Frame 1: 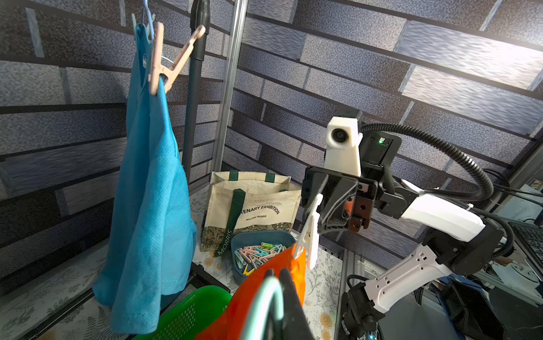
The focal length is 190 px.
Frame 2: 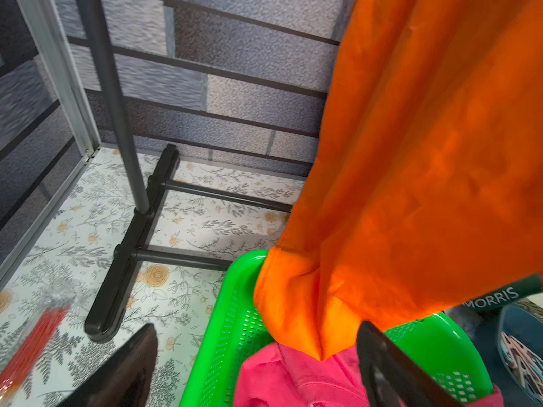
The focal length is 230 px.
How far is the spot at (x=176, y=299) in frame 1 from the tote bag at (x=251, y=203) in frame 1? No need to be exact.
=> 307 millimeters
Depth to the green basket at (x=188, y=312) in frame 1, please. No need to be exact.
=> 429 millimeters
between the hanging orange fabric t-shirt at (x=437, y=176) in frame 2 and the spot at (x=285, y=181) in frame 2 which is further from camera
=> the spot at (x=285, y=181) in frame 2
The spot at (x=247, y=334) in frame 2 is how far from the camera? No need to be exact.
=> 364 millimeters
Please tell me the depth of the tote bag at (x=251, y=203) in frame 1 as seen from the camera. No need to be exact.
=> 603 millimeters
